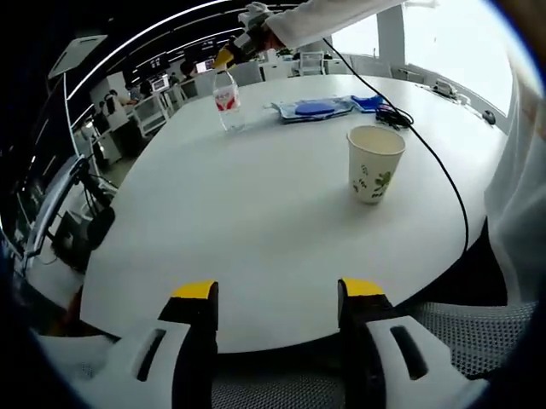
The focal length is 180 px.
> Checking: how far is the blue packets @ (x=316, y=108) from my camera right now in cm?
~42.1 centimeters
> Can you tell how far the paper cup @ (x=374, y=164) is from the camera in cm?
~16.2 centimeters
> Along the viewing direction, how far away is the spot at (x=335, y=59) in cm?
~245.1 centimeters
> What distance separates the spot at (x=202, y=253) from the camera in cm?
~19.5 centimeters
